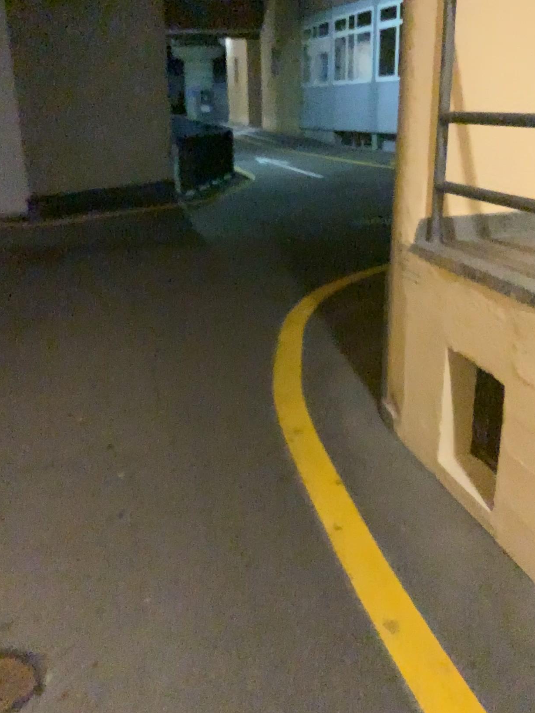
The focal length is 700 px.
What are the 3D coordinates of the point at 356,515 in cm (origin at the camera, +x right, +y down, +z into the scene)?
(33, 58, 260)

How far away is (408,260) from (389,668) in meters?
1.59

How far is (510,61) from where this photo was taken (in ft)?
8.89

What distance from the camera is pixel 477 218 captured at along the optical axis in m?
2.82

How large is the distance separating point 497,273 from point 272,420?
142cm

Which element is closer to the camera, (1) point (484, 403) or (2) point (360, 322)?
(1) point (484, 403)

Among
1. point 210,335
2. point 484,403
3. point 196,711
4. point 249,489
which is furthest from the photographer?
point 210,335

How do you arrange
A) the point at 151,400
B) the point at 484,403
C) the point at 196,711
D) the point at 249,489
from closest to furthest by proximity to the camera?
the point at 196,711, the point at 484,403, the point at 249,489, the point at 151,400

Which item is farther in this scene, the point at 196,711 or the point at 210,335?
the point at 210,335

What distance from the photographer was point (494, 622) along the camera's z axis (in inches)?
81.2

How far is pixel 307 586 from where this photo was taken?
2.23 m

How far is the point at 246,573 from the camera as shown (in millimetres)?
2295

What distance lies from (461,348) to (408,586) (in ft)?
2.81

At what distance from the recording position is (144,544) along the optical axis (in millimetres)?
2446

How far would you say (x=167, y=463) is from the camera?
299 cm

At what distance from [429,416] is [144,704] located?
163cm

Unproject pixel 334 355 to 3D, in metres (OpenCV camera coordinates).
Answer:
(0.39, -0.01, 4.13)

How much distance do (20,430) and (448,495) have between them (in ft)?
6.36

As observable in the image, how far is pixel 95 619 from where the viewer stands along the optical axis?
2.09m

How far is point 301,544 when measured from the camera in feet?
8.01

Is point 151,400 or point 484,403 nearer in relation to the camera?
point 484,403

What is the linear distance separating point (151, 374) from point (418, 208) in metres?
1.81

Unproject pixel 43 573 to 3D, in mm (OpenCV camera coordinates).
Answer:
(-731, 710, 2297)
